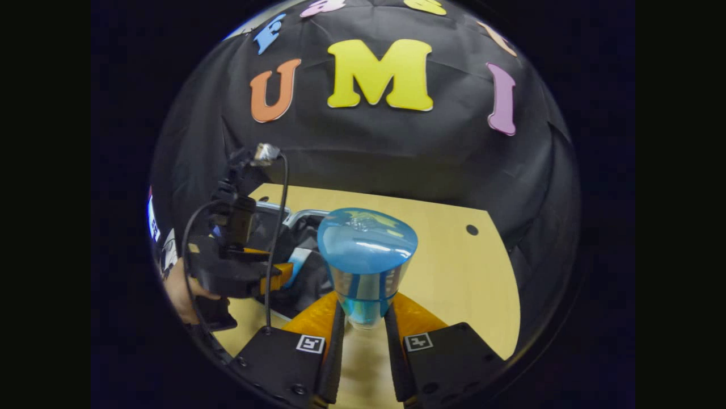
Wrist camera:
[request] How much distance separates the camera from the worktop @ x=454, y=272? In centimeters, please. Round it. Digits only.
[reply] 44
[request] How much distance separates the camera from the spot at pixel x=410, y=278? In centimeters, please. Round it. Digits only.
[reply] 44
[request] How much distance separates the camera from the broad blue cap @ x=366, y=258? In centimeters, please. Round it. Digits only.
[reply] 7
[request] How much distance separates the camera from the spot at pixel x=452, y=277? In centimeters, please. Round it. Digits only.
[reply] 43
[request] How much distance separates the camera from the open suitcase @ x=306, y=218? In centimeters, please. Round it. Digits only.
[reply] 54
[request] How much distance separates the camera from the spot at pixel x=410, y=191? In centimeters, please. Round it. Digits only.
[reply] 74
